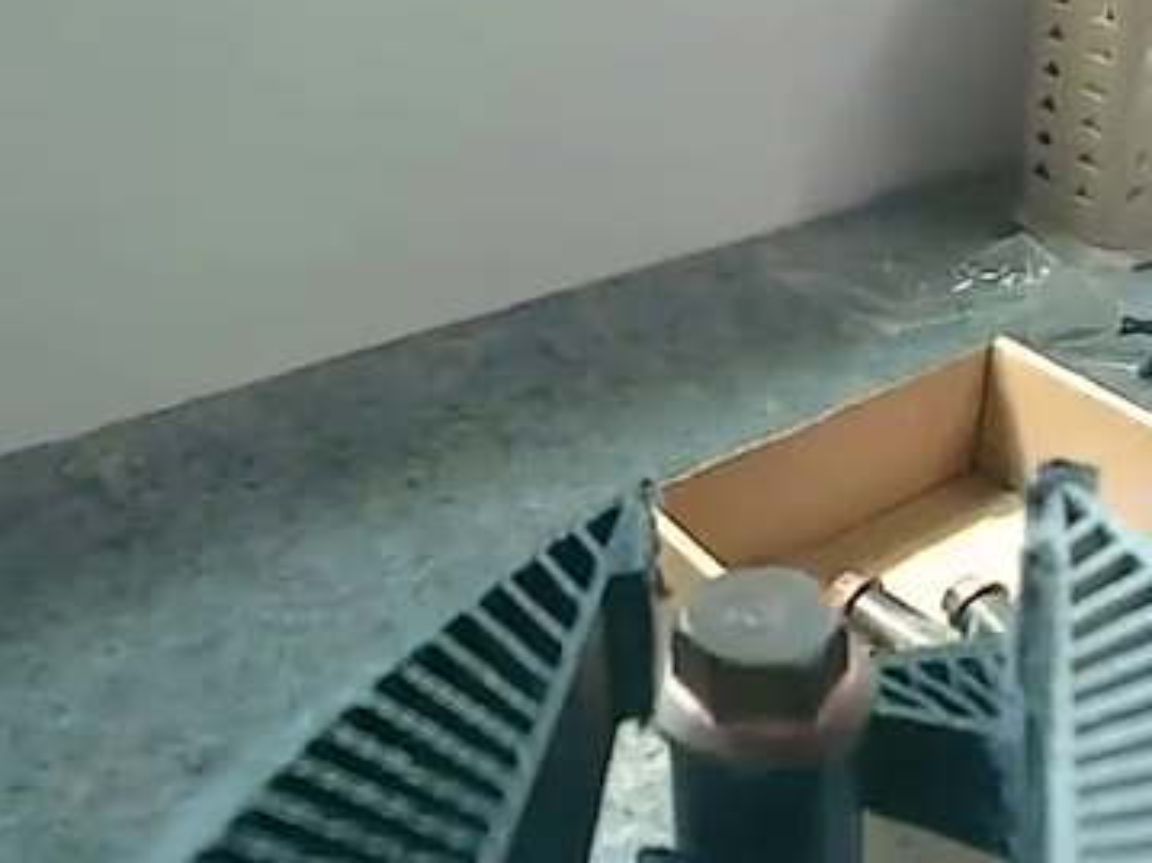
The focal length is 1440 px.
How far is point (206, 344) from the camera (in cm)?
52.2
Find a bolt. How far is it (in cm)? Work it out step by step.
Position in the image: (762, 649)
Edges: (672, 644), (848, 644)
Span in pixels = 848 - 672 = 176 px
True span ≈ 1.6 cm
Distance from the camera = focal length × true span / span in pixels = 1440 × 1.6 / 176 = 13.1 cm
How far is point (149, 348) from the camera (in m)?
0.510
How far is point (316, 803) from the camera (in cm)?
8.5
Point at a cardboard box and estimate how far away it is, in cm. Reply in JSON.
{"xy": [896, 489], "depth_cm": 46.8}
